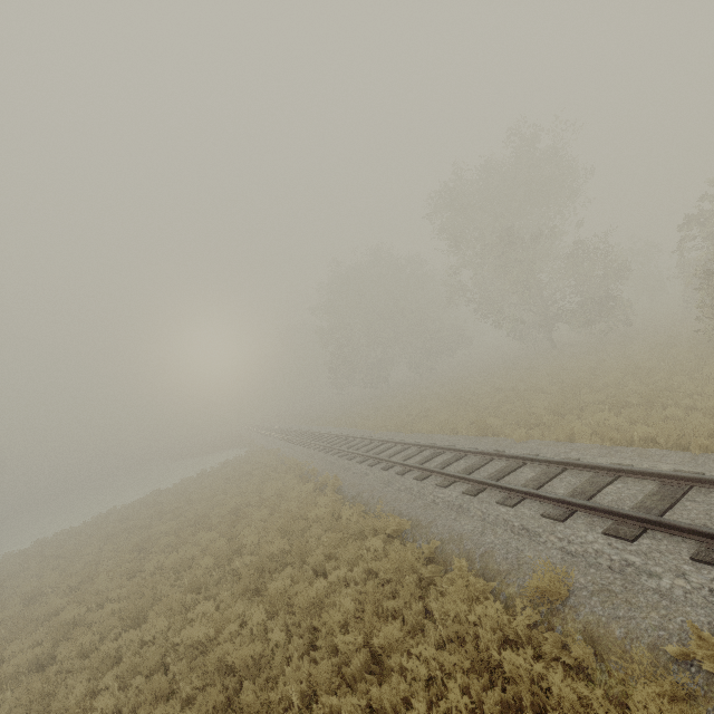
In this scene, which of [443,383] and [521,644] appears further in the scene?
[443,383]

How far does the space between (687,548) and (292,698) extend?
626 cm

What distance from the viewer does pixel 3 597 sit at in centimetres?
1593

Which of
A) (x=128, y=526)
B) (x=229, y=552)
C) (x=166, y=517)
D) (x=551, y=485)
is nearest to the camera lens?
(x=551, y=485)

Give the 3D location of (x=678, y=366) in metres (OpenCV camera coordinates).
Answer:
(12.86, 0.38, 14.27)

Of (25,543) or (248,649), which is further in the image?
(25,543)

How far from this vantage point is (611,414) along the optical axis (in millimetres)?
11344

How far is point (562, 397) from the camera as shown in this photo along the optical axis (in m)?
15.5

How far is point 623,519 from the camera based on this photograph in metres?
6.16

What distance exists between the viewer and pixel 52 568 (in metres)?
17.7

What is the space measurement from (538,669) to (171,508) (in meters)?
22.5

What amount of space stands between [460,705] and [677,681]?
2320mm

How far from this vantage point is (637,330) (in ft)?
77.5

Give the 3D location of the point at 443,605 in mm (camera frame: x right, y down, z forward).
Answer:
(1477, 4240, 6098)

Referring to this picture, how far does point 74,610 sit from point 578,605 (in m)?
13.7

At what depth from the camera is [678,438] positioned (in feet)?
31.7

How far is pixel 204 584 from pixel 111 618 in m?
2.53

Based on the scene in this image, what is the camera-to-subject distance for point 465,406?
830 inches

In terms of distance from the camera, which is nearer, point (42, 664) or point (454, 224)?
point (42, 664)

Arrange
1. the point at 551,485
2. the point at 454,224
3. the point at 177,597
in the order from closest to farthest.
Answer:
the point at 551,485, the point at 177,597, the point at 454,224

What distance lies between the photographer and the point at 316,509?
40.0ft
